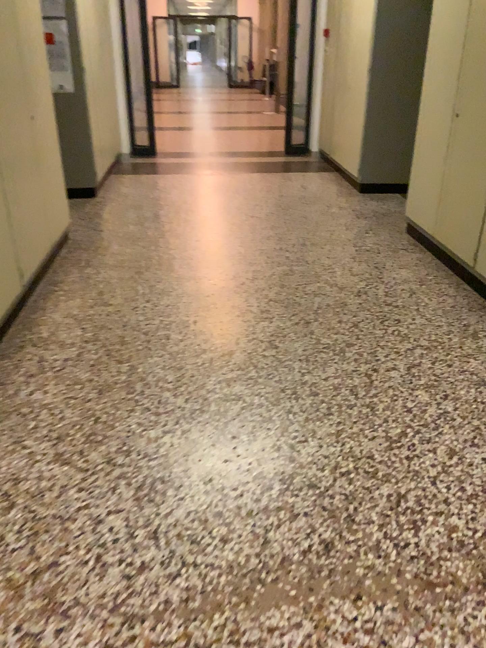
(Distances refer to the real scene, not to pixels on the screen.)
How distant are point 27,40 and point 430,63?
8.01ft

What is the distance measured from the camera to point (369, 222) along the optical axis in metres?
4.66

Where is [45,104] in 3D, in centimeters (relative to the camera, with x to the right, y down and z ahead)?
(-130, -141, 356)

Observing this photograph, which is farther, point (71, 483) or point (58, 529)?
point (71, 483)

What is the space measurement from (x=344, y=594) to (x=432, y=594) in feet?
0.81

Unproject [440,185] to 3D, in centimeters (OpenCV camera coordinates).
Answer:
(132, -88, 357)

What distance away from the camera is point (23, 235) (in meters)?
2.88

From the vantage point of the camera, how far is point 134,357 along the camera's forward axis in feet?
8.68

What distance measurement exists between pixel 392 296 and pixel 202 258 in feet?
4.50

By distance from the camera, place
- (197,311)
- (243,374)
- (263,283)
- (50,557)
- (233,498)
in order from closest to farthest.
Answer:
(50,557), (233,498), (243,374), (197,311), (263,283)

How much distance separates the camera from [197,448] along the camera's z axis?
204cm

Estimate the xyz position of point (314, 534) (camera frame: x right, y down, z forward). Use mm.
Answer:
(224, 676, 1677)

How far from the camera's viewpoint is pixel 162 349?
2.71 m

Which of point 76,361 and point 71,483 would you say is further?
point 76,361

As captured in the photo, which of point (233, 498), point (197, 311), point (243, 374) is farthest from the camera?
point (197, 311)

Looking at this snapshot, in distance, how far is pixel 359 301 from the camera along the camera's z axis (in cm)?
322

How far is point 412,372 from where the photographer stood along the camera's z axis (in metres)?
2.53

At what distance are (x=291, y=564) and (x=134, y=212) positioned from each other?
12.6 ft

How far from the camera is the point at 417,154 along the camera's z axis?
3588 mm

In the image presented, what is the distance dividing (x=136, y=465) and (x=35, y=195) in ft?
6.50

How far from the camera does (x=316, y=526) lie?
170 centimetres

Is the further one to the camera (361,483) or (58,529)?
(361,483)

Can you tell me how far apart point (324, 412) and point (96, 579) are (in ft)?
3.61
